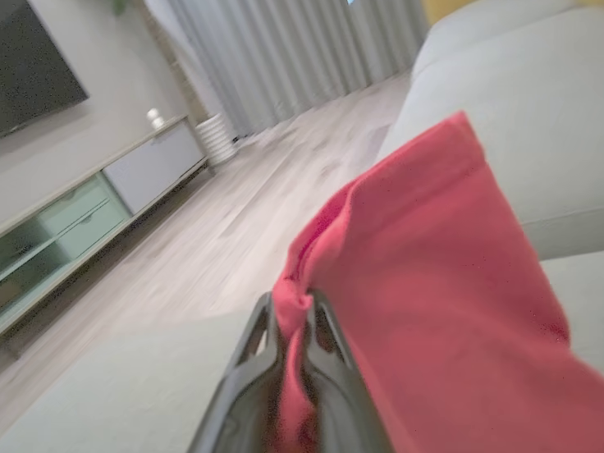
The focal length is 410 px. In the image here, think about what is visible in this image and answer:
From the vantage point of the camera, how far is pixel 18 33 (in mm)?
2356

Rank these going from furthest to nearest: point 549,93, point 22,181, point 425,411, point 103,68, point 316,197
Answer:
point 103,68, point 22,181, point 316,197, point 549,93, point 425,411

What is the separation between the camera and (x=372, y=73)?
3.535 metres

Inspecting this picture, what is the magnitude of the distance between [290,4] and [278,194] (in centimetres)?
213.6

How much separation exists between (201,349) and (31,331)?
2042 mm

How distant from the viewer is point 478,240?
14.8cm

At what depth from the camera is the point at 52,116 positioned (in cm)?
249.5

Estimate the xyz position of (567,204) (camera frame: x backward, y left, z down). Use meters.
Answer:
(-0.458, -0.294, -0.024)

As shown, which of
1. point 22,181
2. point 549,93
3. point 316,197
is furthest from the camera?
point 22,181

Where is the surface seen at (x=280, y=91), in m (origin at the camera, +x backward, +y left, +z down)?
(-3.869, 0.205, -1.234)

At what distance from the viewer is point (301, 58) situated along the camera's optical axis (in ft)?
12.004

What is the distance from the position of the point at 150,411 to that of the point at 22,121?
2.458 meters

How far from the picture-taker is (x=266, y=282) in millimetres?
1342

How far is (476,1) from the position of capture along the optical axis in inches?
90.46

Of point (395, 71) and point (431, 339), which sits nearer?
point (431, 339)

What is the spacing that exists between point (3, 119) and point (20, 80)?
0.931 feet

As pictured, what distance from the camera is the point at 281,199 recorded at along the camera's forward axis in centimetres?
201.6

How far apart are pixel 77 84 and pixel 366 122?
6.061 ft

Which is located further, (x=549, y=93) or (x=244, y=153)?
(x=244, y=153)

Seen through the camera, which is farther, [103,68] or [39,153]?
[103,68]

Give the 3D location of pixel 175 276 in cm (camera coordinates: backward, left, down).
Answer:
(-176.0, 56.3, 22.0)

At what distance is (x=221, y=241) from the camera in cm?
187.1

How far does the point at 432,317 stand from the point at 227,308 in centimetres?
121.6
